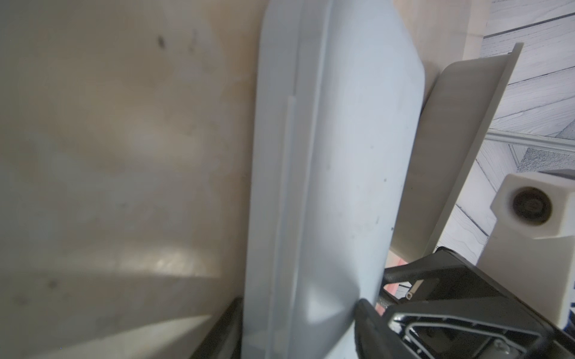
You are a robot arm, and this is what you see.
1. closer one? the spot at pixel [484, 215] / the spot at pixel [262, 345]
the spot at pixel [262, 345]
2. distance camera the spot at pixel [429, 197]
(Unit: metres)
0.195 m
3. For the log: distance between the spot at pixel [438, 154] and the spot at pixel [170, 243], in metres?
0.237 m
